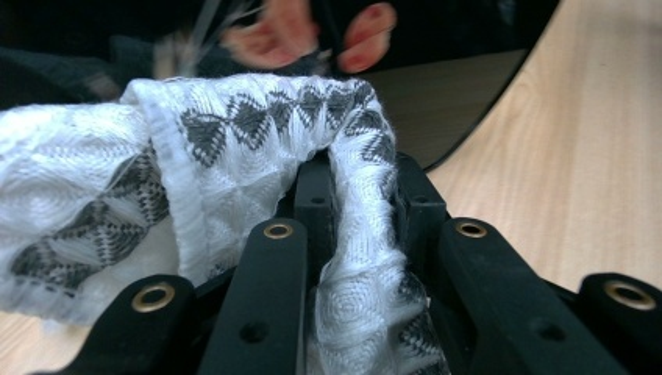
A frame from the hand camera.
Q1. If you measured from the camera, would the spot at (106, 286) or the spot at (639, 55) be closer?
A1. spot at (106, 286)

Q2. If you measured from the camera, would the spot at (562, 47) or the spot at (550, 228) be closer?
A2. spot at (550, 228)

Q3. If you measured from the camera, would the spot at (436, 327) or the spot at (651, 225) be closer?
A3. spot at (436, 327)

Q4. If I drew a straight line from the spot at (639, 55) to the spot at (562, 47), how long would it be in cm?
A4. 5.3

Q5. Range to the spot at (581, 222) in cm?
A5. 16.1

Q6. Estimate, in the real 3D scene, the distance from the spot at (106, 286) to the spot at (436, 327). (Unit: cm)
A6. 8.1

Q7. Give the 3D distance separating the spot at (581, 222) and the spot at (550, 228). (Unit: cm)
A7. 1.7

